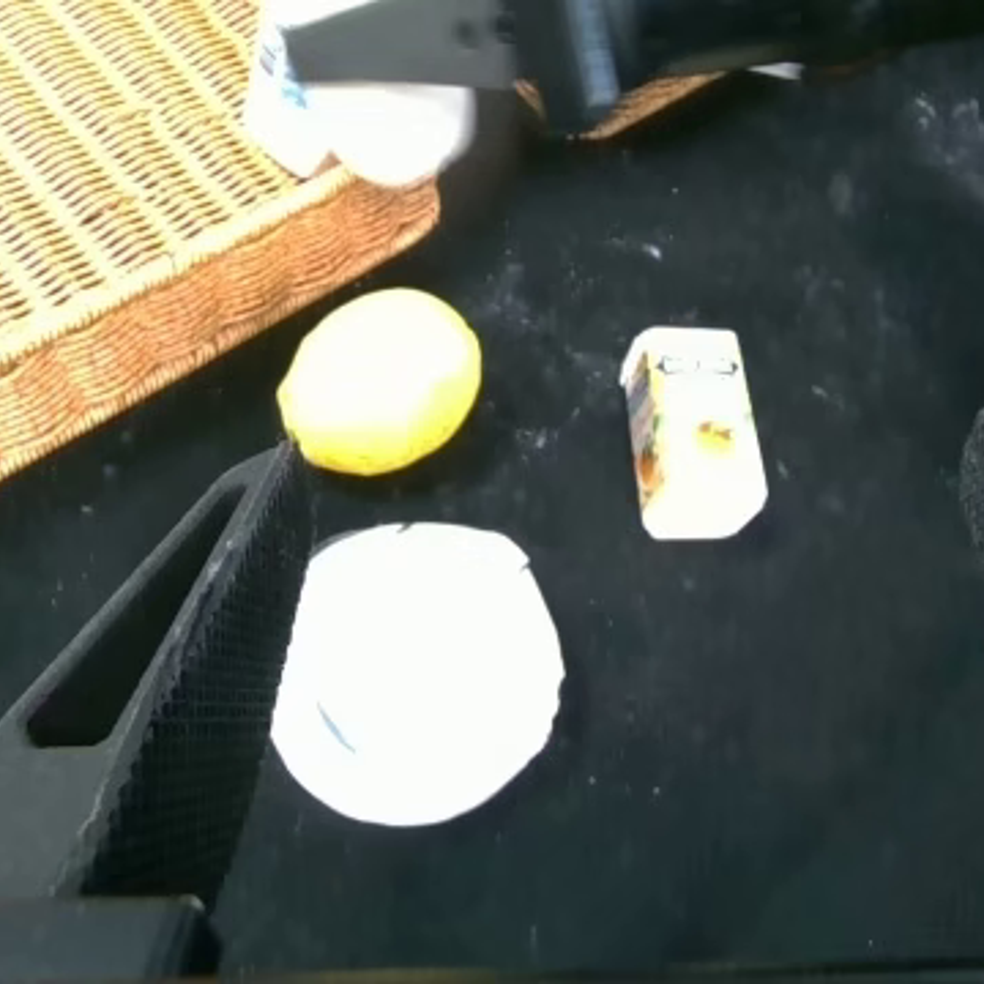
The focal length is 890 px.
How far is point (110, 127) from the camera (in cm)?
39.3
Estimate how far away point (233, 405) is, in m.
0.360
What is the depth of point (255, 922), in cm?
28.4
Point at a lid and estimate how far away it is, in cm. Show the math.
Pixel: (414, 671)
Edges: (393, 825), (453, 525)
Apparent size = √((453 − 393)² + (825 − 525)²) = 306 px
True size ≈ 10.5 cm
Depth = focal length × true size ÷ apparent size = 890 × 10.5 ÷ 306 = 30.5 cm
